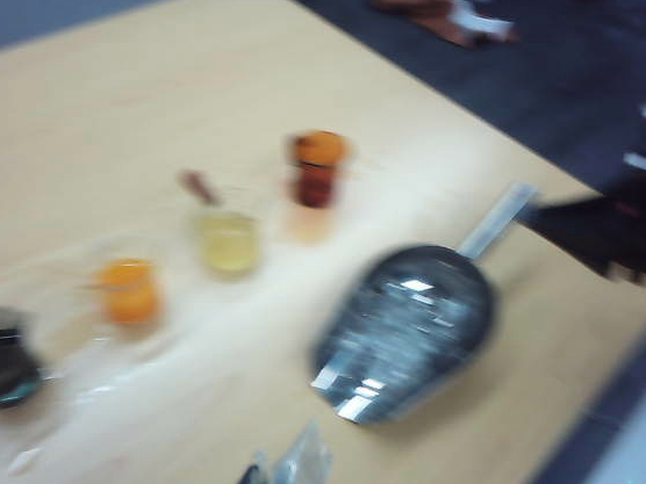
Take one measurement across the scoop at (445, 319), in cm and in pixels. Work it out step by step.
Real size ≈ 11.4 cm
Edge pixels: (393, 252), (474, 357)
Size in pixels = sqrt((474 - 393)^2 + (357 - 252)^2) = 133 px
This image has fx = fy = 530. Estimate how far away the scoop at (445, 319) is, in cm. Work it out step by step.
Depth = focal length * real size / size in pixels = 530 * 11.4 / 133 = 45.4 cm
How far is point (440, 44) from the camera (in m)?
2.42
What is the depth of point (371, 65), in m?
0.74
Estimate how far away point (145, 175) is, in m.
0.57
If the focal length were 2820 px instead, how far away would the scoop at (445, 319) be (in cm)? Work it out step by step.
Depth = focal length * real size / size in pixels = 2820 * 11.4 / 133 = 241.7 cm
